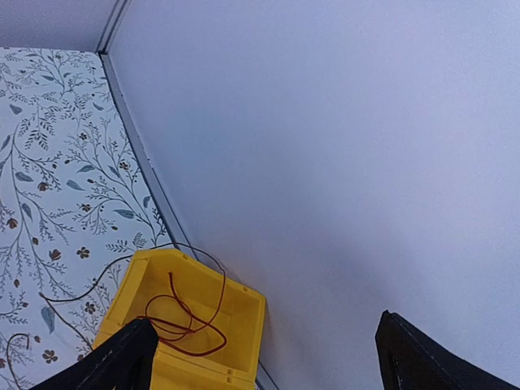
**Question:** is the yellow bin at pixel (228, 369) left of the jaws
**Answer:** yes

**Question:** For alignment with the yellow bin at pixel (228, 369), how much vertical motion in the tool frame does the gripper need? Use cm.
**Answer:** 20 cm down

